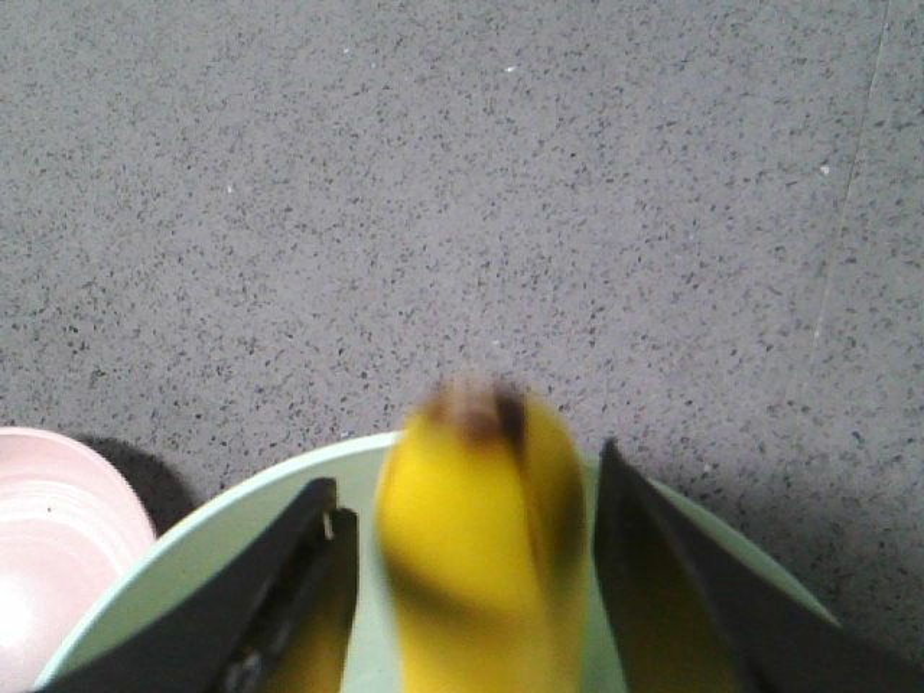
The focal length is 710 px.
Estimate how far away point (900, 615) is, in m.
0.209
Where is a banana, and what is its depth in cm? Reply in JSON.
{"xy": [480, 497], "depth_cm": 10.3}
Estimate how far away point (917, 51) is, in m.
0.298
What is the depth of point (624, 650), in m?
0.100
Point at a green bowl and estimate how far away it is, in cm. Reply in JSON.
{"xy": [210, 537], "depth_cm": 17.1}
